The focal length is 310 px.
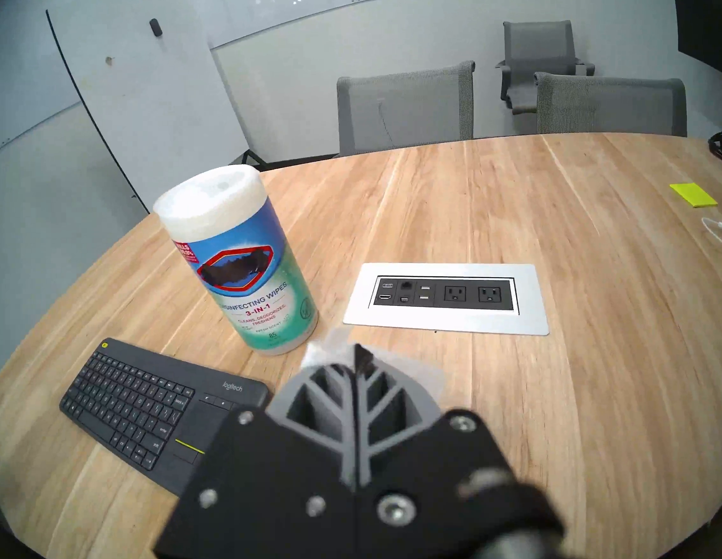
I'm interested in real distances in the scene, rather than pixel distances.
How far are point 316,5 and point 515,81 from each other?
1.482 meters

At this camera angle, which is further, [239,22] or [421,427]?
[239,22]

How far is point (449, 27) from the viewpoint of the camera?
6.124 ft

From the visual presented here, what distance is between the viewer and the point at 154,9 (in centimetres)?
156.5

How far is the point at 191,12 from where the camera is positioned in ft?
6.099

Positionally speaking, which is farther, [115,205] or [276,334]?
[115,205]

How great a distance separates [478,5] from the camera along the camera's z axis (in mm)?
1731

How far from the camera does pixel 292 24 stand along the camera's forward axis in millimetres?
2016

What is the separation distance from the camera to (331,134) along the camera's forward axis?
8.387 ft

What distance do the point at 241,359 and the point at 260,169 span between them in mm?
2768

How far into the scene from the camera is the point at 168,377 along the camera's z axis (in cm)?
37.0

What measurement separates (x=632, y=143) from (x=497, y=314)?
666 millimetres

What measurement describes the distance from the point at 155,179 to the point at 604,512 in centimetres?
236.8

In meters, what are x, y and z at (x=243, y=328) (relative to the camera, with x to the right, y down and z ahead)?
(-0.136, 0.057, 0.351)

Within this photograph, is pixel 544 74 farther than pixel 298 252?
Yes

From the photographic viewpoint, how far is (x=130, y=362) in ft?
1.320

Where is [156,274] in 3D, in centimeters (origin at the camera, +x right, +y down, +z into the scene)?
(-42.8, -0.9, 60.6)

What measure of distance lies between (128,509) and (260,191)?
370mm

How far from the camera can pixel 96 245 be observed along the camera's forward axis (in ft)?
5.625

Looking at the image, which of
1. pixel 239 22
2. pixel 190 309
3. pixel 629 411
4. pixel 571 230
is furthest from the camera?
pixel 239 22

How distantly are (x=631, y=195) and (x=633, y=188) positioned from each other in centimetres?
2.9

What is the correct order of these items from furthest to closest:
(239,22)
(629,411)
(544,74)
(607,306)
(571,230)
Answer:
(239,22), (544,74), (571,230), (607,306), (629,411)

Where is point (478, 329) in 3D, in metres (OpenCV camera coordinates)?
(0.137, 0.058, 0.359)
